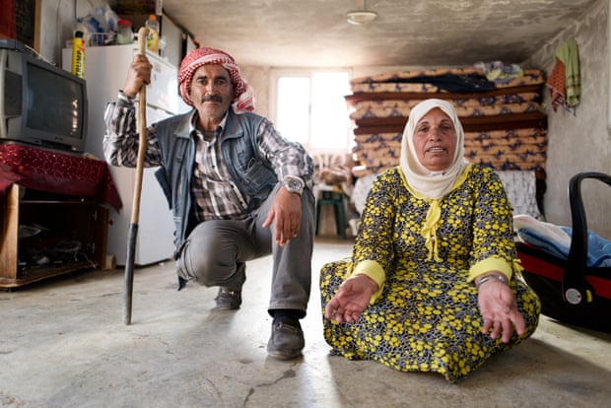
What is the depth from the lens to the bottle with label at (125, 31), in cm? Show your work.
Opposite edges: (124, 19), (124, 44)
True span parallel to the image plane ~ 20.0 cm
Span in the image = 44 - 19 = 25 px
Focal length ~ 480 px
Distance = focal length * true span / span in the image = 480 * 20.0 / 25 = 384.0 cm
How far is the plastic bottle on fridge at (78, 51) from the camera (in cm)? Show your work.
Opposite edges: (79, 30), (77, 76)
True span parallel to the image plane ~ 33.6 cm
Span in the image = sqrt((79 - 77)**2 + (76 - 30)**2) = 46 px
Distance = focal length * true span / span in the image = 480 * 33.6 / 46 = 350.6 cm
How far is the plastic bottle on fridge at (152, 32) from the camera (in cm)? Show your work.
Opposite edges: (152, 14), (152, 52)
True span parallel to the image plane ~ 30.5 cm
Span in the image = 52 - 14 = 38 px
Distance = focal length * true span / span in the image = 480 * 30.5 / 38 = 385.3 cm
